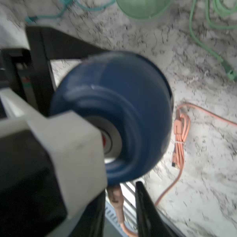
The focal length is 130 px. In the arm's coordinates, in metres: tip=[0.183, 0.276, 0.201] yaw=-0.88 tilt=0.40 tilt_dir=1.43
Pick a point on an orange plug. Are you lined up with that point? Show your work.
Orange plug: pixel (115, 196)
Going straight down, the gripper lands at: (121, 190)
Error right in the picture ≈ -0.004 m
Error up in the picture ≈ -0.003 m
Picture right, in the arm's axes = (cos(yaw), sin(yaw)) = (cos(-0.88), sin(-0.88)) = (0.637, -0.771)
Picture up, in the arm's axes = (-sin(yaw), cos(yaw)) = (0.771, 0.637)
Move = error right * picture right + error up * picture up = -0.004 * (0.637, -0.771) + (-0.003) * (0.771, 0.637) = (-0.005, 0.001) m
Target = tip + move = (0.183, 0.276) + (-0.005, 0.001) = (0.178, 0.277) m
Length of the move = sqrt((-0.005)^2 + 0.001^2) = 0.005 m
Lined up (within 0.02 m)? 0.005 < 0.02, so yes
